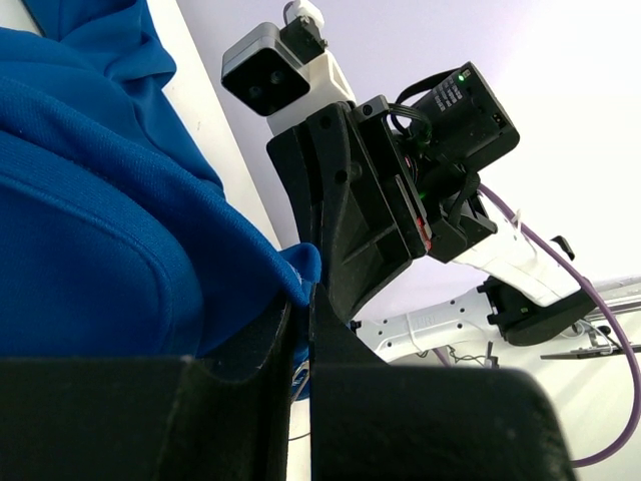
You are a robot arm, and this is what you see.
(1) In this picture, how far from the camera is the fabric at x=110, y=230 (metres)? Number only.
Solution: 0.101
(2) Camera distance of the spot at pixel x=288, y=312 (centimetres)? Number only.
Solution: 11.4
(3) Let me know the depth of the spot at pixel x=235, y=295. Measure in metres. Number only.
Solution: 0.136
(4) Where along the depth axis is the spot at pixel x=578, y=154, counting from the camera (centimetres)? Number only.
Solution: 71.4
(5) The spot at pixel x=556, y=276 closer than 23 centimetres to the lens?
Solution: No
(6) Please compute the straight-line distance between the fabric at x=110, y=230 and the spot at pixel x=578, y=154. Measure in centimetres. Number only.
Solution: 82.6
